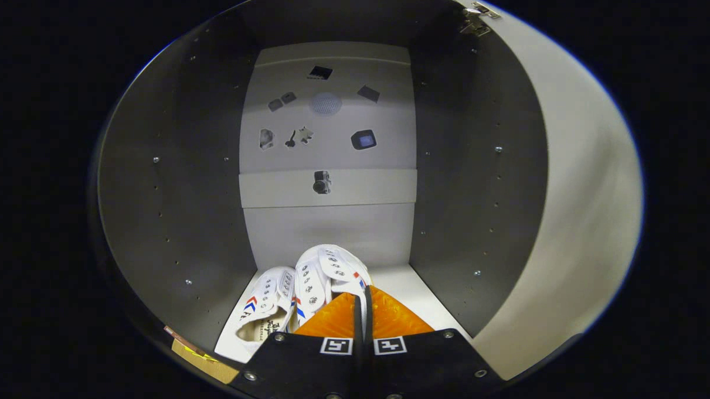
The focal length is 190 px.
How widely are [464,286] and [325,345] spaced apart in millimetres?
231

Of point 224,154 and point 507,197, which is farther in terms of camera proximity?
point 224,154

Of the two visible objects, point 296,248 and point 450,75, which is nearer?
point 450,75

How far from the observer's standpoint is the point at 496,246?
0.522 ft

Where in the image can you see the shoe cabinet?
(177, 182)

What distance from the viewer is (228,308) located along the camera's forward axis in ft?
0.691

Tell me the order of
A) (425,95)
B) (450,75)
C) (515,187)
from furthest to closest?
1. (425,95)
2. (450,75)
3. (515,187)

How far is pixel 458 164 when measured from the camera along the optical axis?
0.746 ft

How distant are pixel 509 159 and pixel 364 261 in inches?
13.39

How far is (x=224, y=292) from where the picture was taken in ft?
0.724

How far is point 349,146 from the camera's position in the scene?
33.6cm

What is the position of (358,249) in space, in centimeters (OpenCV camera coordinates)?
(0.6, 11.6, 37.4)

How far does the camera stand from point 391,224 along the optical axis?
36.9cm

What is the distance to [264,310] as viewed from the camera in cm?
19.3

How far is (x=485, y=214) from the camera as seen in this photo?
181mm

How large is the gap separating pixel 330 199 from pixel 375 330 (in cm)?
28.5

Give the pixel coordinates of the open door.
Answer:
(570, 182)

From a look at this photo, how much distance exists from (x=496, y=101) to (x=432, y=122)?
14.6cm

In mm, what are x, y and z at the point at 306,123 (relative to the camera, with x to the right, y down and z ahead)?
(-91, -162, 323)
